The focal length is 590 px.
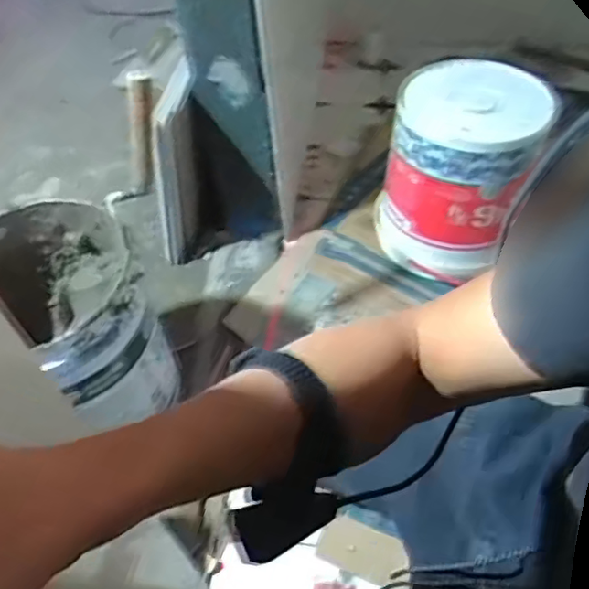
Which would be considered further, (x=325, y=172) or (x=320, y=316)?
(x=325, y=172)

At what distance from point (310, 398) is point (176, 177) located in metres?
0.915

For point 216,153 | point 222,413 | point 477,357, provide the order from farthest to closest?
point 216,153 > point 477,357 > point 222,413

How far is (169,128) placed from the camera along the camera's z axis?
42.00 inches

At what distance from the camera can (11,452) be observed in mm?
230

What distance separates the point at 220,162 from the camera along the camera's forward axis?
1.149m

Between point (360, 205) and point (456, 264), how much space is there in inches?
10.87

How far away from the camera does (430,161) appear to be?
3.341 ft

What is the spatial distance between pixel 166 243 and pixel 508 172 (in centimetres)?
69.5

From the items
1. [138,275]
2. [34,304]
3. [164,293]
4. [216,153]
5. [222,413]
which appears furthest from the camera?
[164,293]

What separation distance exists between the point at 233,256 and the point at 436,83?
0.530 metres

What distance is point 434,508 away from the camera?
0.674 meters

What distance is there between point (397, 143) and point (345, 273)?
11.08 inches

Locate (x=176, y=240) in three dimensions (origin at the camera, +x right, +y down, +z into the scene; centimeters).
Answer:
(-25.2, -11.4, 125.0)

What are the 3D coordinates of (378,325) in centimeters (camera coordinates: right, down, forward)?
(5.4, 2.0, 37.7)

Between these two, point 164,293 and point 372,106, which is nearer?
point 164,293

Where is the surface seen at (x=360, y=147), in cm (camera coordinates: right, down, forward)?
(17.3, -38.4, 153.9)

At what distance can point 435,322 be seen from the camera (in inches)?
14.58

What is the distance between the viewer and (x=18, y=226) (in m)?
0.929

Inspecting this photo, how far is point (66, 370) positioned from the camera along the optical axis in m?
0.768

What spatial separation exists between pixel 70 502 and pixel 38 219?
2.575 feet

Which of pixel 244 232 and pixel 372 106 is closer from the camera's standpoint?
pixel 244 232

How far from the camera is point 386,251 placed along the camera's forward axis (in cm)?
121.3
